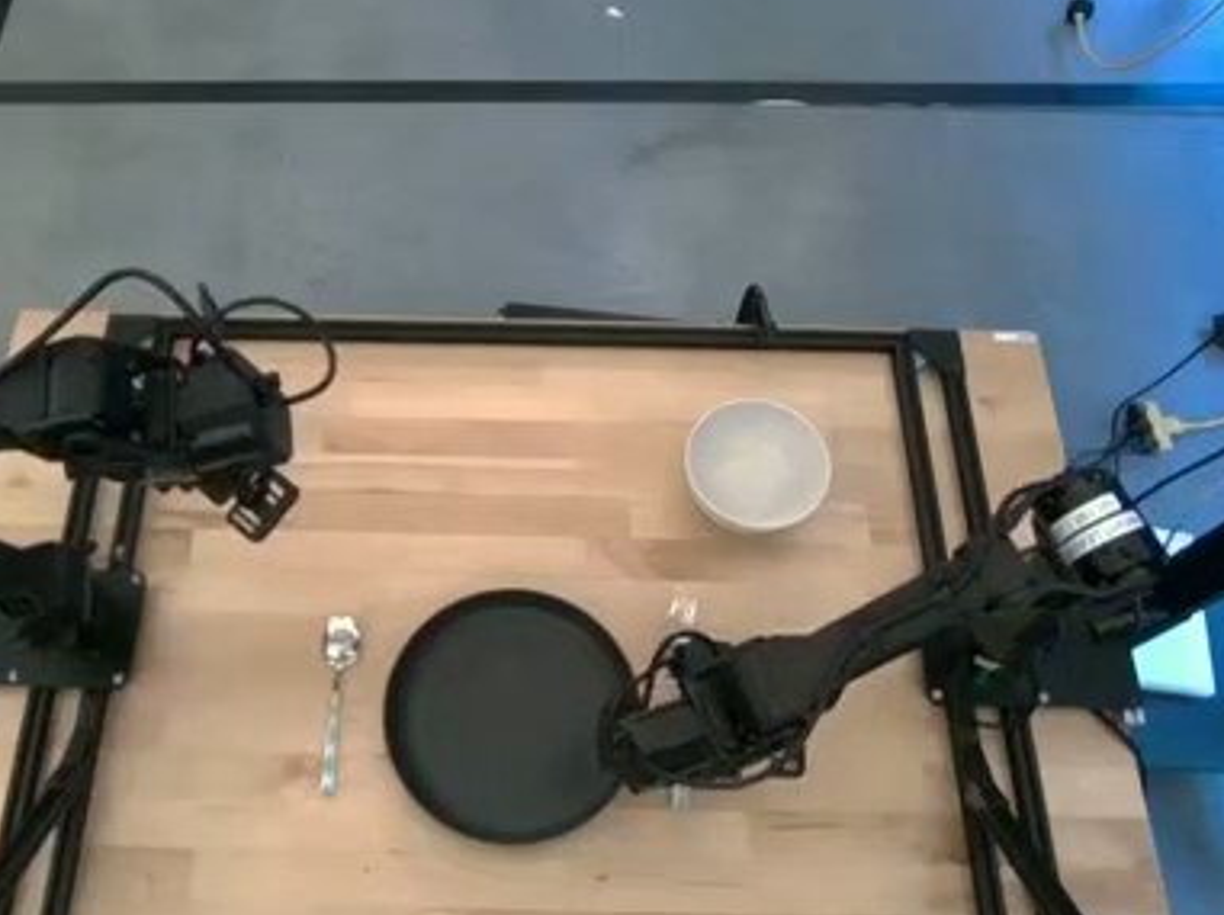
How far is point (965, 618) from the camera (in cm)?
67.4
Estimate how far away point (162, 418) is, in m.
0.673
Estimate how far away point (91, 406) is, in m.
0.632
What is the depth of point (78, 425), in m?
0.635
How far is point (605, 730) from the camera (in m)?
0.906
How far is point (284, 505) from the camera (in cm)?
80.6
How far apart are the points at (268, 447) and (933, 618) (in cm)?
46.4
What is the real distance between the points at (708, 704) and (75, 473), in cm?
49.1
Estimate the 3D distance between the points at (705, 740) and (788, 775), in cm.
16.7
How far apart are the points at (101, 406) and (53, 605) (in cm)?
33.4
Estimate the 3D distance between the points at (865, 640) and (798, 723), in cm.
8.3
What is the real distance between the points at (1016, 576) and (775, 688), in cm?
18.1
